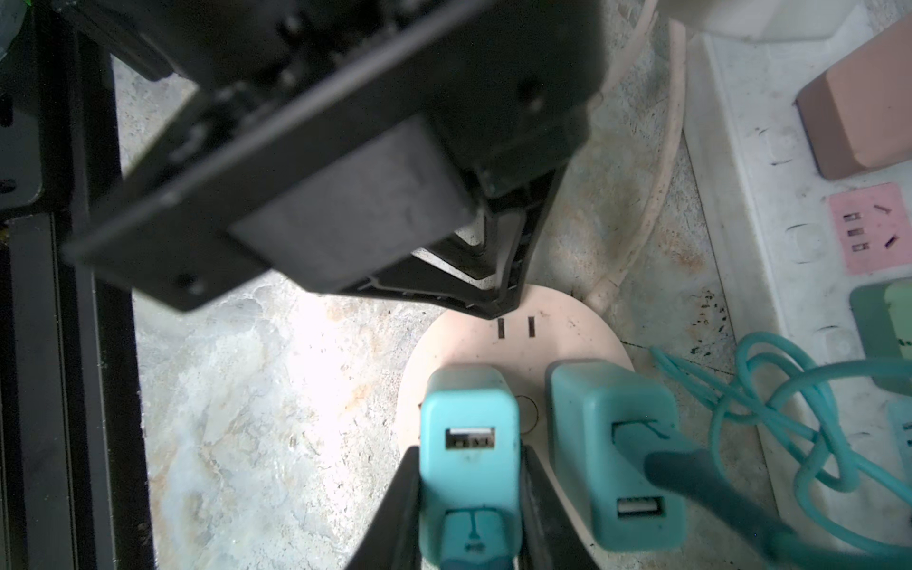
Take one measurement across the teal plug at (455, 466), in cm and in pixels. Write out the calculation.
True size ≈ 2.5 cm
Edges: (419, 466), (519, 466)
Apparent size = 519 − 419 = 100 px
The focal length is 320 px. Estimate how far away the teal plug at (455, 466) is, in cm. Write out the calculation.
Distance = focal length × true size / apparent size = 320 × 2.5 / 100 = 8.0 cm
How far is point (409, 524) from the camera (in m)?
0.070
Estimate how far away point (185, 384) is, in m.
0.154
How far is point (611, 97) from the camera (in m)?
0.173
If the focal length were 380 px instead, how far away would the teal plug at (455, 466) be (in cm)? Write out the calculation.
Distance = focal length × true size / apparent size = 380 × 2.5 / 100 = 9.5 cm
